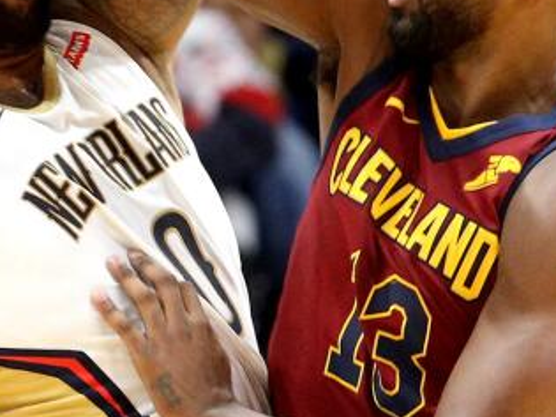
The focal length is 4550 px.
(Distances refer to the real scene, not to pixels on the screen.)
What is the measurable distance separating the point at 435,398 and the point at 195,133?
693 cm

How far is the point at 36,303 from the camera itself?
26.6 feet

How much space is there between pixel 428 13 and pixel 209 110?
686 cm

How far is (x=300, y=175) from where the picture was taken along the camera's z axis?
49.3 ft

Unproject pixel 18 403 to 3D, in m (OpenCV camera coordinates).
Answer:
(-0.47, 0.35, 8.17)

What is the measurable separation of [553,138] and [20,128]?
113cm

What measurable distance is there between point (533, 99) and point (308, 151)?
740cm

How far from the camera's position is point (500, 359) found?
742 cm

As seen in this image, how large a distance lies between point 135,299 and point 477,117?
2.26ft

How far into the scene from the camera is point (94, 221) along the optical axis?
8331mm

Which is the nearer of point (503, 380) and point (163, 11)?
point (503, 380)

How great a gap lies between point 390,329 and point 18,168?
813mm

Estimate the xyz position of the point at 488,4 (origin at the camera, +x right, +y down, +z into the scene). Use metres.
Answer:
(0.37, -0.36, 7.97)

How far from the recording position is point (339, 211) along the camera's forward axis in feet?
26.6

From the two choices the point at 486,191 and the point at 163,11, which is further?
the point at 163,11

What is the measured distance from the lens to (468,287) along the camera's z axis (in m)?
7.74

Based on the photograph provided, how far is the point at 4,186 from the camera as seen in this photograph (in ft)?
26.8

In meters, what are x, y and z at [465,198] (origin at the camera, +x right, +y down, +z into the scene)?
(0.32, -0.02, 7.81)

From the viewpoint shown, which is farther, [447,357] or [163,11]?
[163,11]

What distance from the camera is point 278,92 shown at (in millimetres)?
15425

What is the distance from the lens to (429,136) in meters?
8.05
